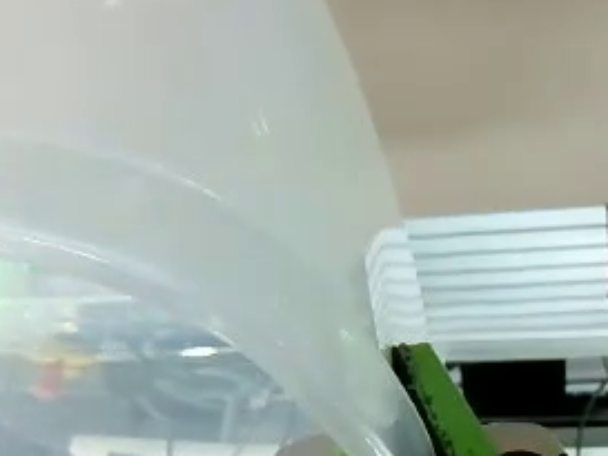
Prompt: Quick one: depth of the surface at (488, 12)?
1. 28 cm
2. 60 cm
Response: 1

Prompt: Estimate depth: the surface at (504, 87).
1. 58 cm
2. 31 cm
Response: 2

Prompt: Hey, which is nearer the camera, the surface at (430, 12) or the surface at (446, 134)?
1. the surface at (430, 12)
2. the surface at (446, 134)
Response: 1

Prompt: the depth at the surface at (502, 136)?
1. 8 cm
2. 4 cm
3. 34 cm
4. 17 cm
Response: 3

Prompt: Not the pixel distance, the real one: how far is the surface at (397, 143) from the surface at (488, 12)?
1. 18 cm
2. 9 cm
3. 4 cm
Response: 2

